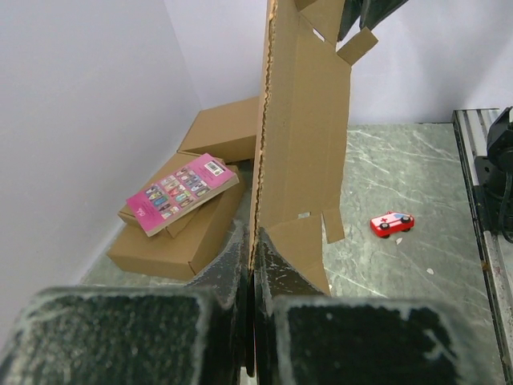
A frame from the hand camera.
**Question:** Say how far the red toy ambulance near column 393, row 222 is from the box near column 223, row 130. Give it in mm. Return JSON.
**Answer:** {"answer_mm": 415}

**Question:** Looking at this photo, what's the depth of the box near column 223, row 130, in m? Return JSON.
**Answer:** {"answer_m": 0.730}

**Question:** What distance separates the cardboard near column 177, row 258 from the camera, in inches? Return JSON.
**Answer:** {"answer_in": 21.4}

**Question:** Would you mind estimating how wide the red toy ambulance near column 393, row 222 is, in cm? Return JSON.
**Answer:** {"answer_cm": 4.0}

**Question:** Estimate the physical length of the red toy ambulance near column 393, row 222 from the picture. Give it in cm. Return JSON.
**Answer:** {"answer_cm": 7.0}

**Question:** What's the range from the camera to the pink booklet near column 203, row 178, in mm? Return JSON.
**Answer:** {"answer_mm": 628}

